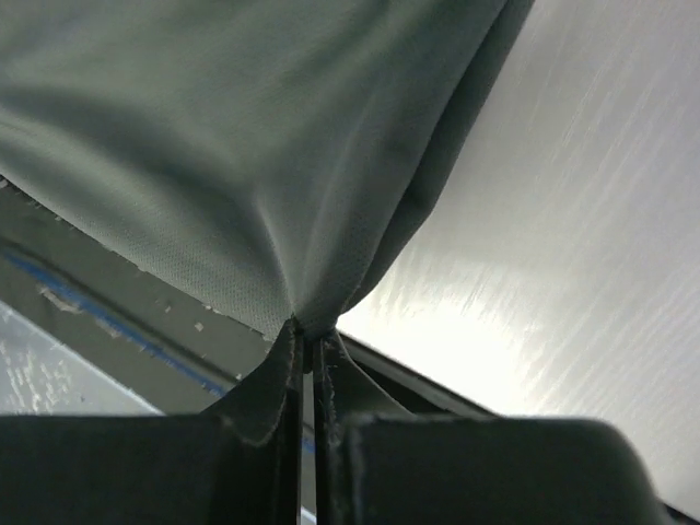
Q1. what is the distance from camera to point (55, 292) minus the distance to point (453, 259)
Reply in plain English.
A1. It's 13.3 cm deeper.

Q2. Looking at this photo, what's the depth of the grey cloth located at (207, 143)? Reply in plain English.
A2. It's roughly 16.8 cm from the lens.

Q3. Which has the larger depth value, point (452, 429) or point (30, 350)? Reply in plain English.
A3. The more distant is point (30, 350).

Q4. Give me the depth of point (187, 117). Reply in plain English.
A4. Its depth is about 16.7 cm.

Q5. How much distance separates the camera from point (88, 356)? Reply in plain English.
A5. That's 31.9 cm.

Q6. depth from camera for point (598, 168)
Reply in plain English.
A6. Maybe 13.0 cm.

